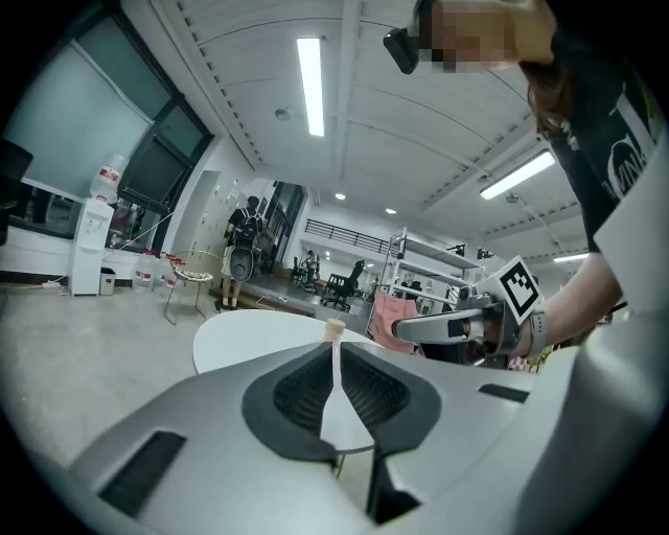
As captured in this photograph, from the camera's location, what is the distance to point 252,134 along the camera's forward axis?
85.98 inches

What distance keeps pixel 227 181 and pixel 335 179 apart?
1.945 meters

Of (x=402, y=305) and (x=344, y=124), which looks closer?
(x=344, y=124)

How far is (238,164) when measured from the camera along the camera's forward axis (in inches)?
100.11

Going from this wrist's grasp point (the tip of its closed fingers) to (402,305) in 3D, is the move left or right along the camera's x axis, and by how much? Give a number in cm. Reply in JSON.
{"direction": "right", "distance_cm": 103.9}

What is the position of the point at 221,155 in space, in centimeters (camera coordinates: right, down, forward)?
(-195.3, -191.3, 202.5)

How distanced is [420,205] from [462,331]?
3.707 metres

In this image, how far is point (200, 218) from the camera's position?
67.58 inches

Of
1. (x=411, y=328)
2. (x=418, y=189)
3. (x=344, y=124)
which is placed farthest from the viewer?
(x=418, y=189)

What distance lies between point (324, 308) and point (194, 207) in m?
2.797

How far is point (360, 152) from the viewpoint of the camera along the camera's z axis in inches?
87.22

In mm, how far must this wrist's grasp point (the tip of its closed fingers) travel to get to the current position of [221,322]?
342

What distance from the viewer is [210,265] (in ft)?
7.066

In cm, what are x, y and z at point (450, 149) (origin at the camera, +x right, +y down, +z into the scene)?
(156.3, -157.6, 155.6)

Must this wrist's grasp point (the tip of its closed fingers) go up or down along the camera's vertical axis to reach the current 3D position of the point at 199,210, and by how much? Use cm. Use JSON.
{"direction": "up", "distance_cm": 82.6}

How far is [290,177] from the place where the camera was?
3.121 meters

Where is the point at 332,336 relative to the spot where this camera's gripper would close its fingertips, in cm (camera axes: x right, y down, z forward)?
(-1.0, 5.4, 11.5)

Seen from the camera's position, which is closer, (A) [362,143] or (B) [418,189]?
(A) [362,143]

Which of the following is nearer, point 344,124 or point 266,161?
point 344,124

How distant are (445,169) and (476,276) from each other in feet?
7.839

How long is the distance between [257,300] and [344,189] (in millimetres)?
2774

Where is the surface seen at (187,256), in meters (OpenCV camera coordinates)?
(-1.965, -0.126, 1.653)

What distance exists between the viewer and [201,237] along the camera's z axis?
1826mm

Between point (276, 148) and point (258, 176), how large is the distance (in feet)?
2.943

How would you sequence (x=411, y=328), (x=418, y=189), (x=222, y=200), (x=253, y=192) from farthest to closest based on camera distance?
(x=253, y=192), (x=418, y=189), (x=222, y=200), (x=411, y=328)

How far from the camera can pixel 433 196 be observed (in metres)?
2.665

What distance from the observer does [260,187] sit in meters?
3.574
